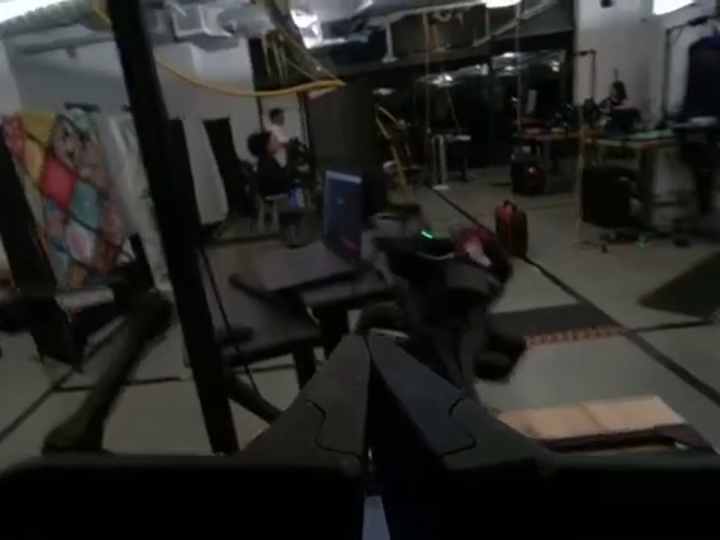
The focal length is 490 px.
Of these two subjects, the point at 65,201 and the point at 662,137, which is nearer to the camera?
the point at 65,201

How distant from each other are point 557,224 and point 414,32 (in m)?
2.734

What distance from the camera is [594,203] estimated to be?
4.805 metres

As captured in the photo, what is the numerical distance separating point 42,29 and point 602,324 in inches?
201.86

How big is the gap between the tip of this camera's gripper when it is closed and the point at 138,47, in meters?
0.596

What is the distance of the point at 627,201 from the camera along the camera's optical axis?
4.610 metres

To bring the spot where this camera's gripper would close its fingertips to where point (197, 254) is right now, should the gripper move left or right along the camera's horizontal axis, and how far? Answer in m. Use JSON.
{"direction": "left", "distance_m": 0.224}

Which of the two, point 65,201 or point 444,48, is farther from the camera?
point 444,48

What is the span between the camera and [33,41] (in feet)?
14.860

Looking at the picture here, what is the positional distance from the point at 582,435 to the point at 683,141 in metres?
4.213

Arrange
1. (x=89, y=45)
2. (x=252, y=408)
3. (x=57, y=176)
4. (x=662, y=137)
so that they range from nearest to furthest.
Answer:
(x=252, y=408) → (x=57, y=176) → (x=662, y=137) → (x=89, y=45)

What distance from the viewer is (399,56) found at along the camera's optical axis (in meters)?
5.815

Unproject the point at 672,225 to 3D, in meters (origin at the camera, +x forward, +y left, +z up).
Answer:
(4.400, -2.677, 0.379)

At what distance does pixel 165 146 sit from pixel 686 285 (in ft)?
12.331

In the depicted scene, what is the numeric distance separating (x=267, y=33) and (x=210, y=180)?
175.6 cm

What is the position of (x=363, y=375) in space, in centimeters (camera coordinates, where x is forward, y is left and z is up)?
(8.4, 0.0, -1.8)

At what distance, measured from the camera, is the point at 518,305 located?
137.31 inches

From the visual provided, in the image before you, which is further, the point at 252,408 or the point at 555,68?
the point at 555,68

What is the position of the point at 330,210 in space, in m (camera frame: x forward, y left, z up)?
(1.528, 0.094, 0.184)

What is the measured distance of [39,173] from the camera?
3.086m

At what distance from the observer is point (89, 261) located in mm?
3476

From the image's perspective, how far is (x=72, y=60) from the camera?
4.824m

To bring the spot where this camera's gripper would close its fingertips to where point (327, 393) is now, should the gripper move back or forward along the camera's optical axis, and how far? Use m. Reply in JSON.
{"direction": "back", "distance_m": 0.034}

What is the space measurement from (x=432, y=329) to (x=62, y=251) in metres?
3.486

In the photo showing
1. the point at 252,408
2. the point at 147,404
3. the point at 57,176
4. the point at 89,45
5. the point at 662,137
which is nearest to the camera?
the point at 252,408

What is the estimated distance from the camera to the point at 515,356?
55.9 centimetres

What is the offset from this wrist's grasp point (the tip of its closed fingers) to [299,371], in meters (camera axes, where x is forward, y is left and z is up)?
(1.702, 0.231, -0.359)
